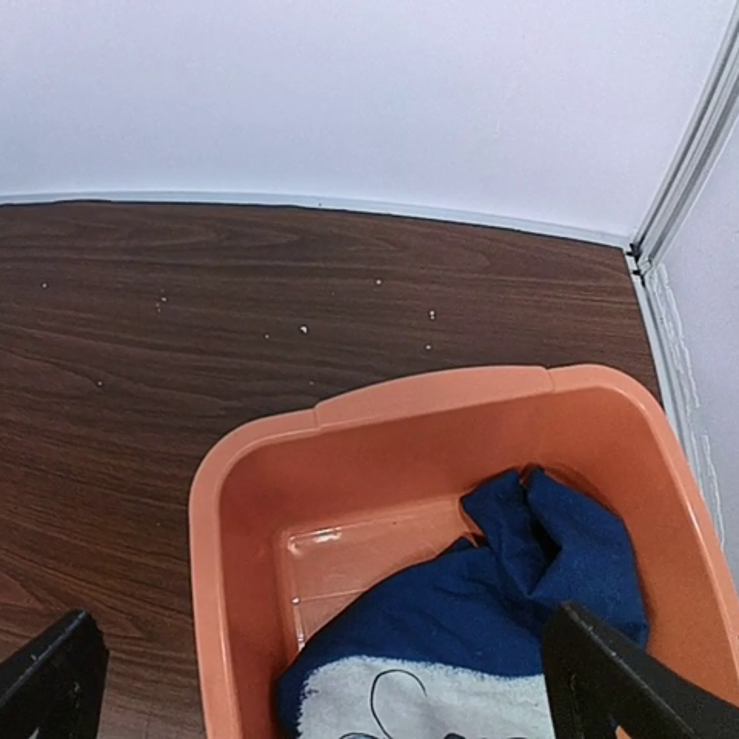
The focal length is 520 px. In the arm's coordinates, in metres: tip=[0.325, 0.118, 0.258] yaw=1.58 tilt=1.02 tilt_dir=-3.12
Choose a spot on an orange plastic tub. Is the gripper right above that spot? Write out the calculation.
Orange plastic tub: pixel (314, 501)
Spot straight below the gripper: (337, 670)
Gap right in the picture ≈ -0.012 m
Gap up in the picture ≈ 0.108 m
Picture right, in the arm's axes = (cos(yaw), sin(yaw)) = (cos(1.58), sin(1.58)) = (-0.009, 1.000)
Picture up, in the arm's axes = (-sin(yaw), cos(yaw)) = (-1.000, -0.009)
Move = gap right × picture right + gap up × picture up = -0.012 × (-0.009, 1.000) + 0.108 × (-1.000, -0.009) = (-0.108, -0.013) m
Target = tip + move = (0.325, 0.118) + (-0.108, -0.013) = (0.217, 0.105) m
Distance to move = √((-0.108)² + (-0.013)²) = 0.109 m
Lined up (within 0.02 m)? 0.109 ≥ 0.02, so no
